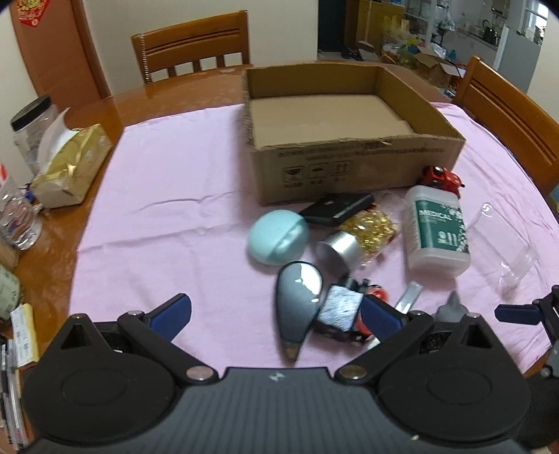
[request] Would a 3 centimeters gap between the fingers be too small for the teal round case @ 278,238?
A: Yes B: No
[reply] A
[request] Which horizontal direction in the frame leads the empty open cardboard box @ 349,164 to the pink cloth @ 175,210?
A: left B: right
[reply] A
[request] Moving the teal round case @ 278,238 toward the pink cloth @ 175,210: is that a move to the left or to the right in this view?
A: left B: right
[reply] A
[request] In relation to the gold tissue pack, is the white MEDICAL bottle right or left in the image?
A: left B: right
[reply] B
